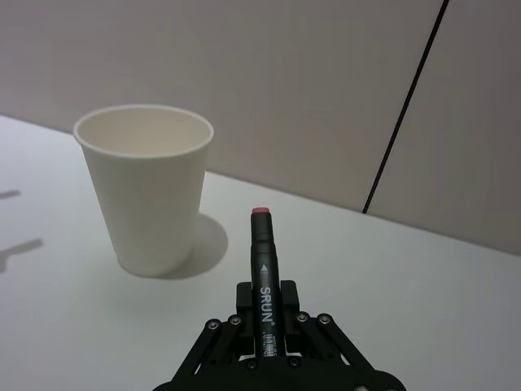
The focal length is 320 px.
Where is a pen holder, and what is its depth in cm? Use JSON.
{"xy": [151, 195], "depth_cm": 21.8}
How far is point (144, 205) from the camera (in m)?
0.222
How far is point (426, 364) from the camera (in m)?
0.232
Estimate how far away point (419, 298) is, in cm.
28.2
